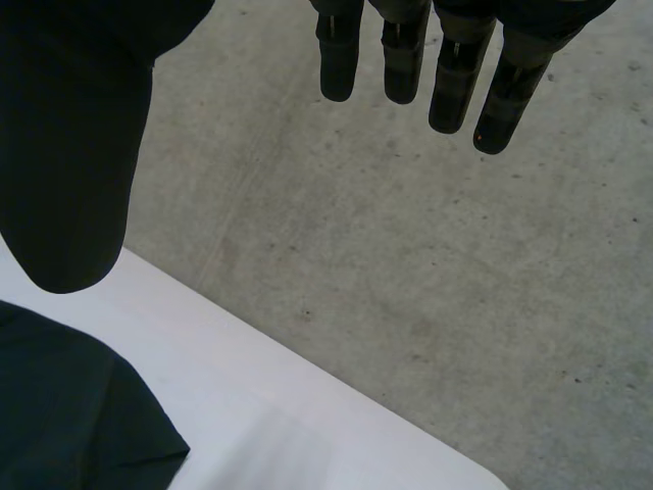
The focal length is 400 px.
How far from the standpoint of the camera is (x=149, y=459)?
14.88 inches

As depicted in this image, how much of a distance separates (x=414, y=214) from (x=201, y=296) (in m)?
0.420

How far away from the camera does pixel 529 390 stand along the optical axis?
657 millimetres

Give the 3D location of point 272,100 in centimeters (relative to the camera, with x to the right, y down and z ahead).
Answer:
(-8.7, -24.7, 70.2)

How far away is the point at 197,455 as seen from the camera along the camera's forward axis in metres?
0.420

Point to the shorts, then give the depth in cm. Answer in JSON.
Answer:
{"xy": [72, 407], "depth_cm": 31.1}

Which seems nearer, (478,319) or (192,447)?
(192,447)

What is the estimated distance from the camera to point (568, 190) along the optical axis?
0.610 meters

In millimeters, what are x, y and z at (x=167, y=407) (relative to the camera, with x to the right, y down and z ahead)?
(-180, 193, 463)

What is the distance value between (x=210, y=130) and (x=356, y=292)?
0.395m

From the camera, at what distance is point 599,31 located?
0.577m

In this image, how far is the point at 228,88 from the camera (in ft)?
2.351

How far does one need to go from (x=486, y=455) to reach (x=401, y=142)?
552 millimetres

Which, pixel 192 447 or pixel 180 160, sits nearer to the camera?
pixel 192 447

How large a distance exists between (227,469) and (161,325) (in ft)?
0.863

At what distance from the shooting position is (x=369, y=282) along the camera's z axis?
2.288 feet

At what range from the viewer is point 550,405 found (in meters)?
0.651
